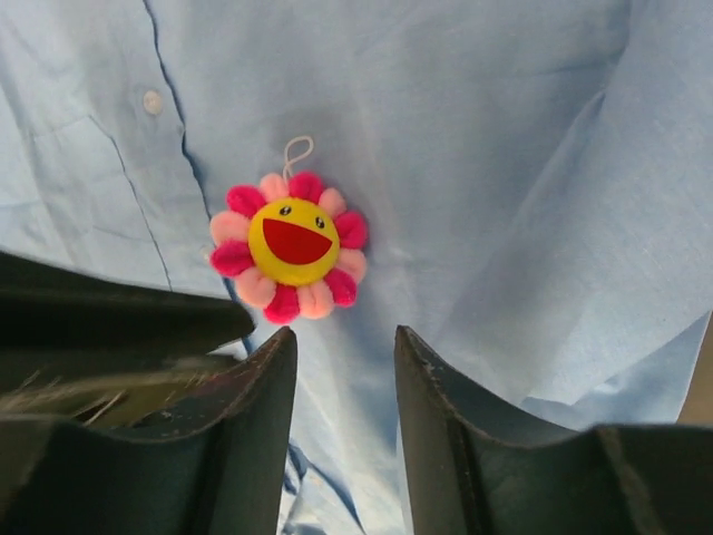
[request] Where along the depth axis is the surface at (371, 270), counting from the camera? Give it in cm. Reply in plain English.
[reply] Seen from the camera, the surface at (371, 270) lies at a depth of 20.8 cm.
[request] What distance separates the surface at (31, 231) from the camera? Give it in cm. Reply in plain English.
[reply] The z-distance from the camera to the surface at (31, 231) is 33.8 cm.
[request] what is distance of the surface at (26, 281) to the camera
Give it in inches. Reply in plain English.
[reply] Relative to the camera, the surface at (26, 281) sits at a depth of 4.7 in.
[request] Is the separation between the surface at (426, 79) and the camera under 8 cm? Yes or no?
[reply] no
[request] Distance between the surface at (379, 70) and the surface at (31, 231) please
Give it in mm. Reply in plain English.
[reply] A straight line from the surface at (379, 70) to the surface at (31, 231) would be 315 mm long.
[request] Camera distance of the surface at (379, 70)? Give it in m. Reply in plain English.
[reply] The range from the camera to the surface at (379, 70) is 0.173 m.
